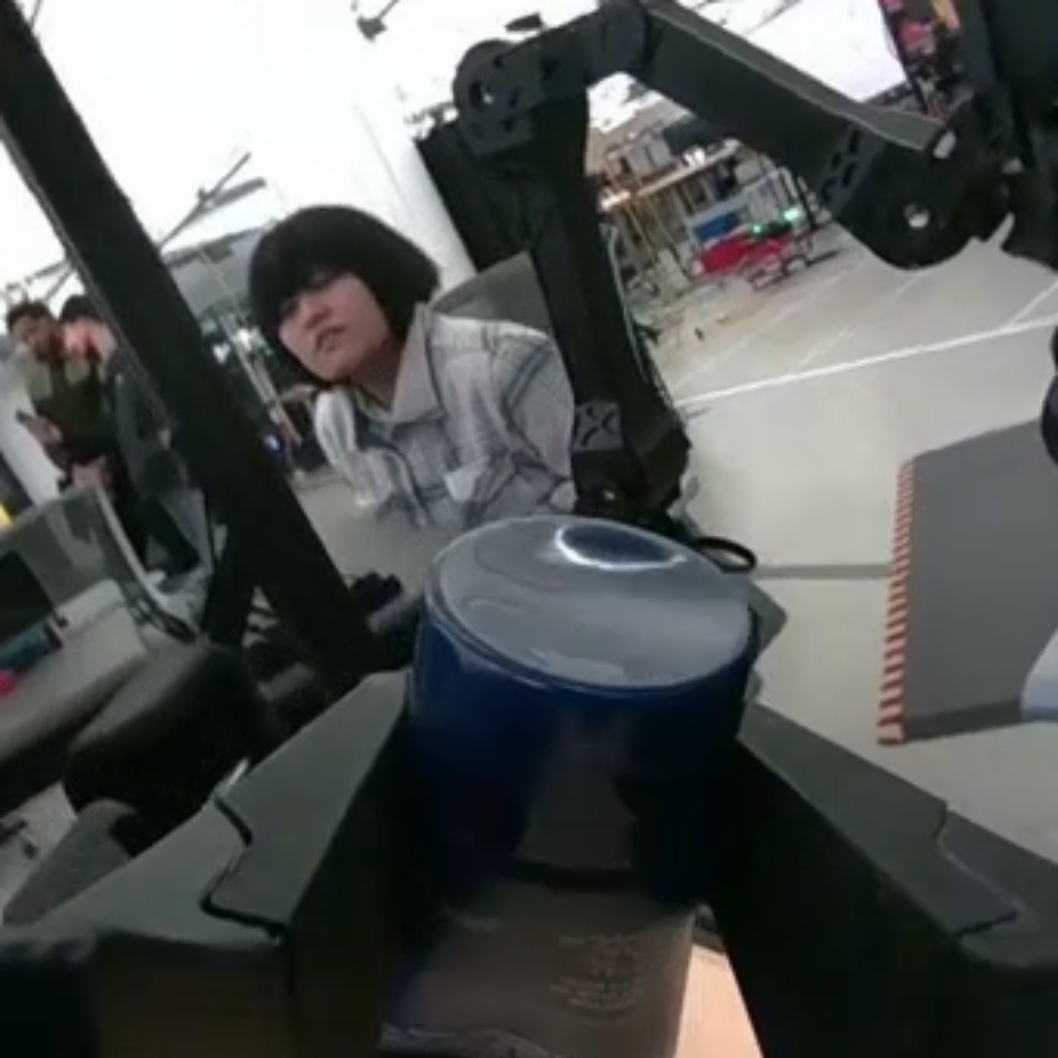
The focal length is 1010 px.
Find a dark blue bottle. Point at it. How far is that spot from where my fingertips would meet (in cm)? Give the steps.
Where the fingertips would meet: pixel (551, 721), depth ≈ 11.0 cm
Dark blue bottle: pixel (584, 646), depth ≈ 8.3 cm
Ahead = object depth − fingertip depth = 8.3 − 11.0 = -2.7 cm
Right of the fingertips ≈ 0.0 cm
Down from the fingertips ≈ -1.1 cm
Distance = √(ahead² + right² + down²) = √((-2.7)² + 0.0² + (-1.1)²) = 2.9 cm
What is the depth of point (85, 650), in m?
0.943
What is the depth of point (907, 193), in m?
0.377
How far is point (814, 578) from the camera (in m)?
2.625
